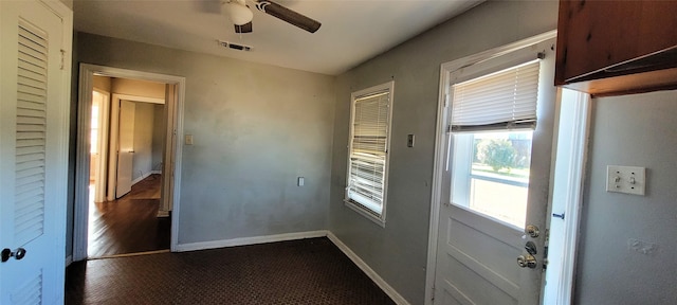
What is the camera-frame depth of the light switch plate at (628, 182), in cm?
110.4
